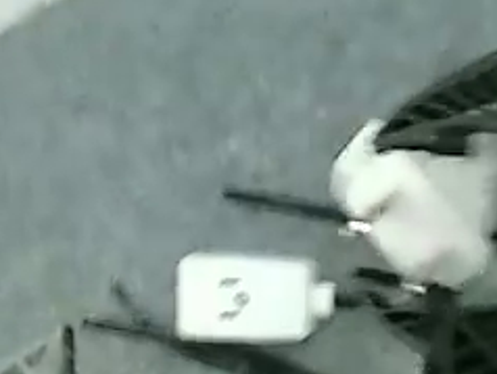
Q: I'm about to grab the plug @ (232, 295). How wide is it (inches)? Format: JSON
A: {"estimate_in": 1.2}
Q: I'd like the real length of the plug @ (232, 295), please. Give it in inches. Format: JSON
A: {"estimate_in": 2.3}
